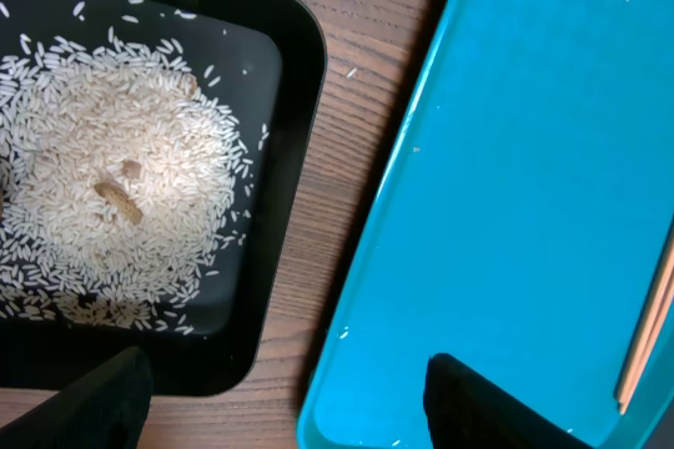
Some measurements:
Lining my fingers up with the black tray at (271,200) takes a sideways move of 0.8cm to the left.
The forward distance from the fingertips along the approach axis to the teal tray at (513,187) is 16.4cm.
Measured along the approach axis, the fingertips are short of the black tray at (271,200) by 12.0cm.
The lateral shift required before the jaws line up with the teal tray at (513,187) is 13.9cm to the right.
